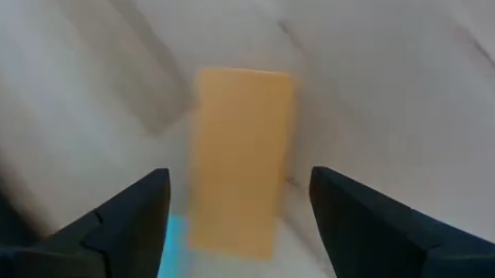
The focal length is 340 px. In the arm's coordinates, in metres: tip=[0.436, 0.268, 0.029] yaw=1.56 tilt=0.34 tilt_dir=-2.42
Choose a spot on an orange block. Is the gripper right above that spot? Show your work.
Orange block: at (239, 157)
Going straight down, the gripper lands at: (239, 183)
Gap right in the image ≈ 0.000 m
Gap up in the image ≈ 0.009 m
Image right, in the arm's axes = (cos(yaw), sin(yaw)) = (cos(1.56), sin(1.56)) = (0.011, 1.000)
Image up, in the arm's axes = (-sin(yaw), cos(yaw)) = (-1.000, 0.011)
Move = gap right × image right + gap up × image up = 0.000 × (0.011, 1.000) + 0.009 × (-1.000, 0.011) = (-0.009, 0.000) m
Goal = tip + move = (0.436, 0.268) + (-0.009, 0.000) = (0.427, 0.268) m
Length of the move = √((-0.009)² + 0.000²) = 0.009 m
Lined up (within 0.02 m)? 0.009 < 0.02, so yes
